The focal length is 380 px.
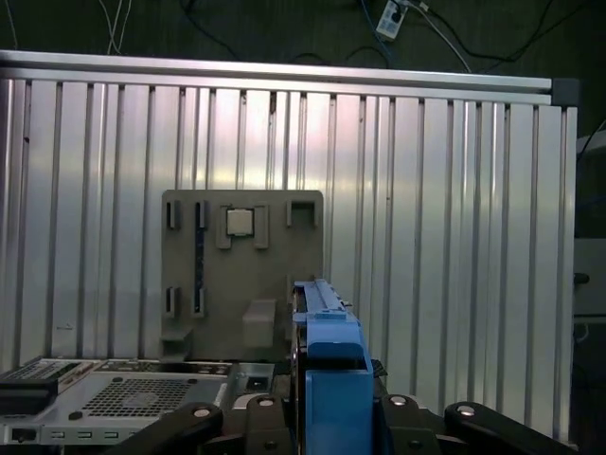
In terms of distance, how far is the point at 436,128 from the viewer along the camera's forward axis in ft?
1.666

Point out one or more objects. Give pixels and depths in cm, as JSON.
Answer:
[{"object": "grey fixture plate", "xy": [242, 266], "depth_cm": 48.5}, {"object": "disk", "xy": [329, 347], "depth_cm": 11.8}]

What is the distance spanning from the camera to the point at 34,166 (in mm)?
485

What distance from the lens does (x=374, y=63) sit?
136.8 centimetres

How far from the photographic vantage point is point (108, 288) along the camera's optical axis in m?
0.487

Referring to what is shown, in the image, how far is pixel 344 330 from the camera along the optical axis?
0.125m

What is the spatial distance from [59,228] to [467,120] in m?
0.563

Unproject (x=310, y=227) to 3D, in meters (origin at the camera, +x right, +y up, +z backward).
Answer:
(0.012, 0.006, -0.489)

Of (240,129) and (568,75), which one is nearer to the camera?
(240,129)

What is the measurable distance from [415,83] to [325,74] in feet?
0.406

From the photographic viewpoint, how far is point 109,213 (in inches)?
19.21

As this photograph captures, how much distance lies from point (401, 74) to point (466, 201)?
193mm

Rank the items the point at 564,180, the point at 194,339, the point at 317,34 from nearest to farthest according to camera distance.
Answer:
the point at 194,339 → the point at 564,180 → the point at 317,34

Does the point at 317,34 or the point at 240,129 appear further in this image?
the point at 317,34

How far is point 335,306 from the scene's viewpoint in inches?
6.17

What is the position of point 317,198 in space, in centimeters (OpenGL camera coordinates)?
(2.2, 4.3, -49.2)

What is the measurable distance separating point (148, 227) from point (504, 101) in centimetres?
50.9

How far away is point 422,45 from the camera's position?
4.528 ft
